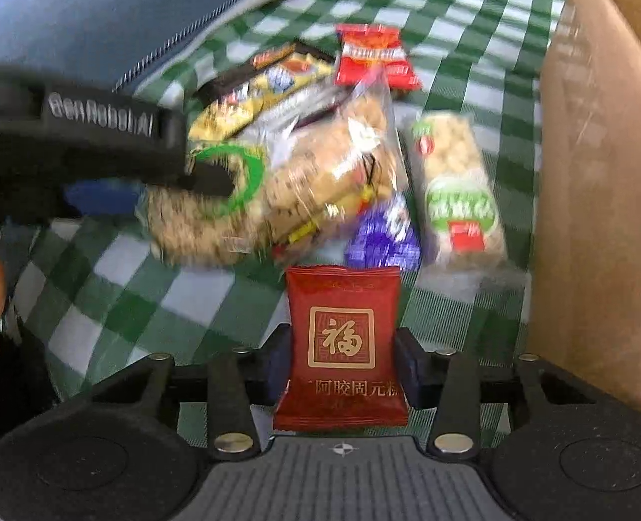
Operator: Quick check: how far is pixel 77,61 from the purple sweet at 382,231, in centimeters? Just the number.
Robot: 26.5
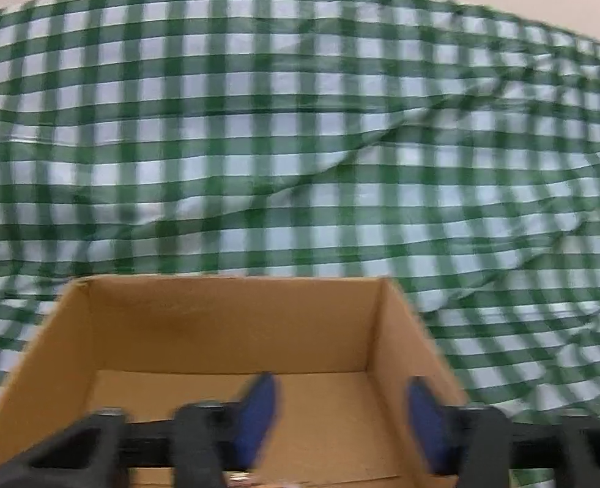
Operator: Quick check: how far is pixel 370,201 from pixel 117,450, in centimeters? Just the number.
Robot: 58.0
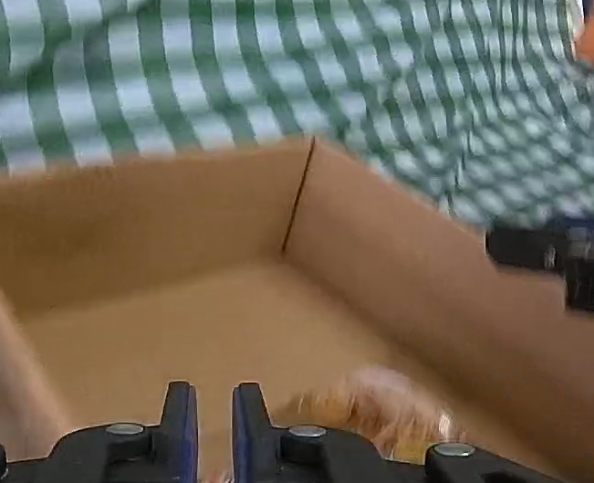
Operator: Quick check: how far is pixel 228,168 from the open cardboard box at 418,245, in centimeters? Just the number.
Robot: 13.7
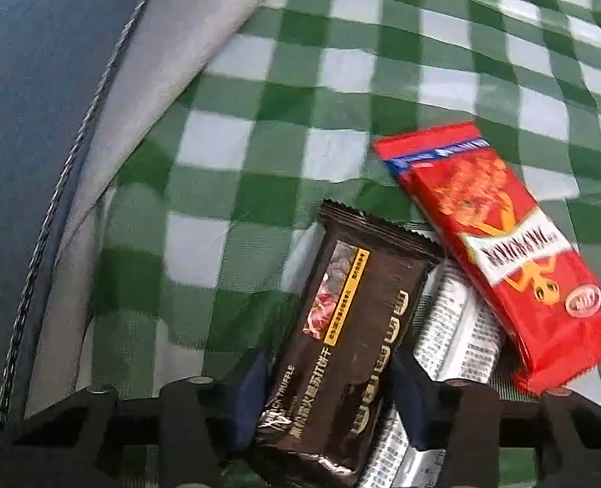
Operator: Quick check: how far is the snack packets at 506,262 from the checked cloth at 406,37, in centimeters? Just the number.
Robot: 15.6
